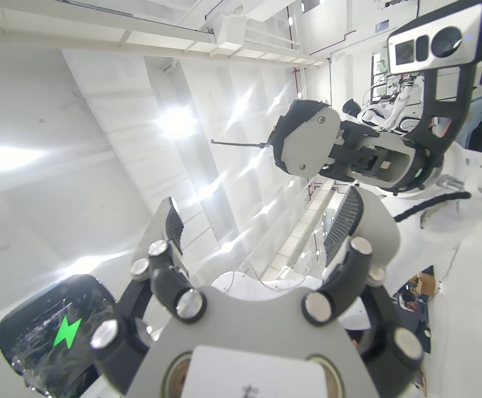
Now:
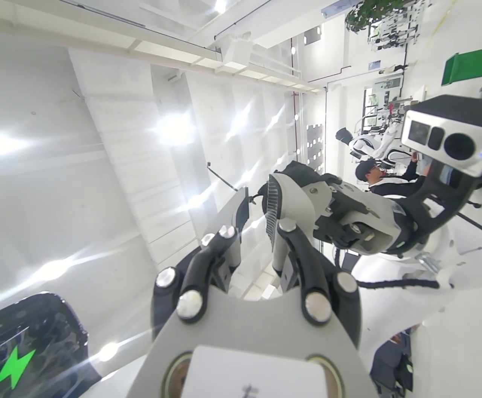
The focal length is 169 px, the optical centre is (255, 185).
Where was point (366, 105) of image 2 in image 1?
[375, 73]
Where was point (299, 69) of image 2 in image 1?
[299, 41]
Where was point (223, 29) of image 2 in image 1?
[213, 7]
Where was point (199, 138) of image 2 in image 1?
[201, 128]
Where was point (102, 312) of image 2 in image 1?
hidden
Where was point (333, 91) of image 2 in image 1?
[338, 62]
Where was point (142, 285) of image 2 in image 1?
hidden
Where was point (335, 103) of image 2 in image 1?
[340, 74]
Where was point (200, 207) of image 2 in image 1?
[211, 197]
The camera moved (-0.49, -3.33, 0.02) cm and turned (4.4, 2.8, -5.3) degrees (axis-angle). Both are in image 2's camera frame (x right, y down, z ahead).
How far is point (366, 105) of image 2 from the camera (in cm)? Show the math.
In image 1: (375, 73)
Lens distortion: small
Without the rotation = (375, 73) rotated by (-4.4, -2.8, 5.3) degrees = (367, 104)
Disparity in x = 367 - 366 = 1 px, too small to triangulate
Depth ≈ 541.0 cm
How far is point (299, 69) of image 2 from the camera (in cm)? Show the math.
In image 1: (299, 41)
Lens distortion: small
Without the rotation = (299, 41) rotated by (-4.4, -2.8, 5.3) degrees = (300, 68)
Disparity in x = 300 - 299 = 1 px, too small to triangulate
Depth ≈ 614.0 cm
